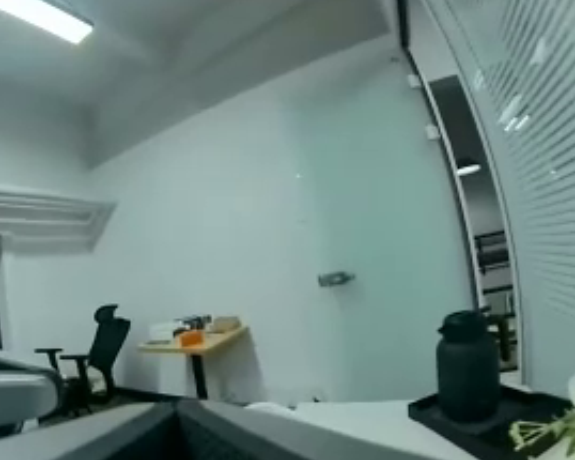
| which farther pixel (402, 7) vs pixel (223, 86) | pixel (223, 86) |
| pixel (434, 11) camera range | 1.1 meters |
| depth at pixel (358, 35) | 2.2 meters |
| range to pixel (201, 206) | 2.6 meters |
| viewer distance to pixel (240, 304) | 2.4 meters |
